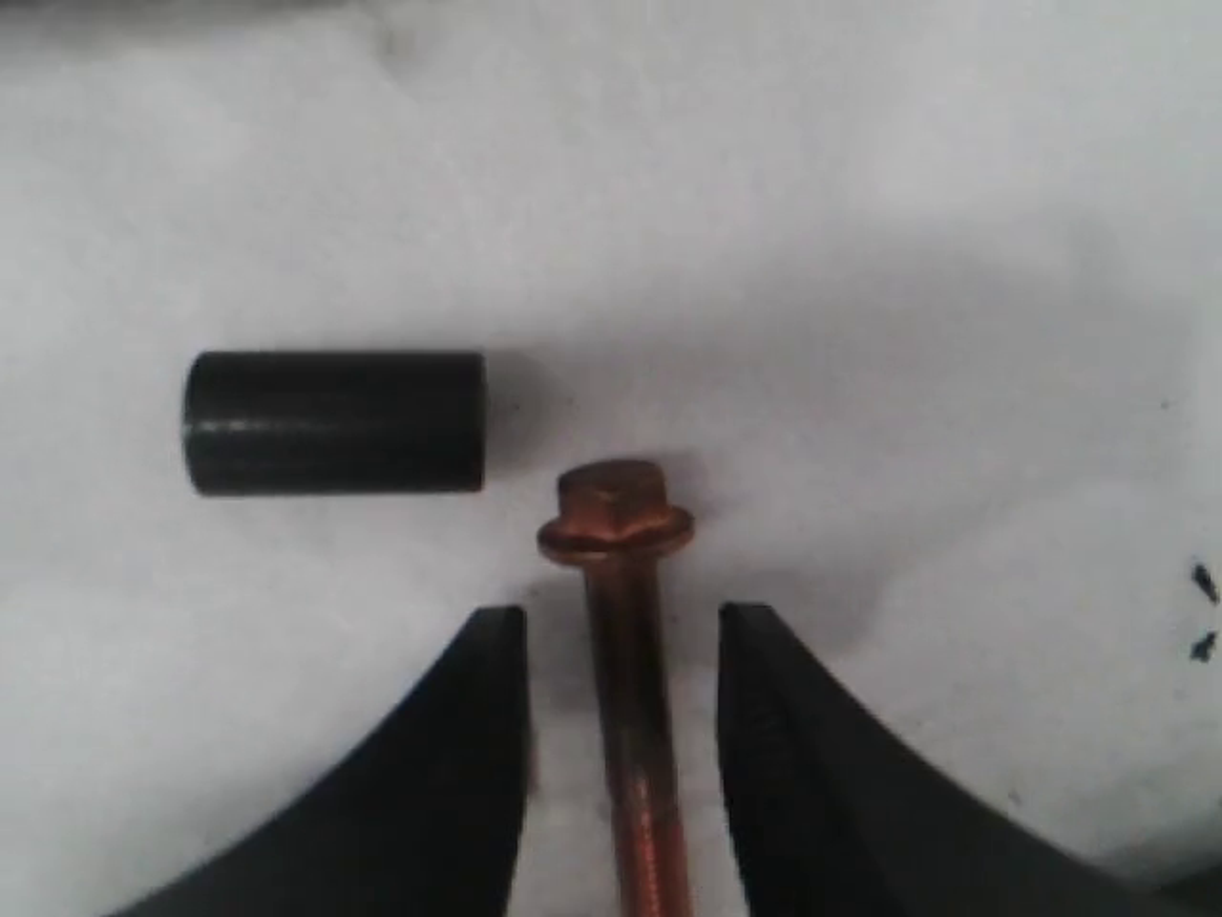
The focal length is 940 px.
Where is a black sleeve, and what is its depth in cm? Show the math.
Location: (335, 423)
Endpoints: (182, 424), (485, 424)
Size in the image = 485 - 182 = 303 px
Physical size: about 3.8 cm
Depth = focal length * physical size / size in the image = 940 * 3.8 / 303 = 11.8 cm
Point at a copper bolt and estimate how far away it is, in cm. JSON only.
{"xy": [621, 669], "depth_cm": 13.2}
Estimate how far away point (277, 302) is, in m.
0.135
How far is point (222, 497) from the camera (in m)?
0.125
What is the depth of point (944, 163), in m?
0.142
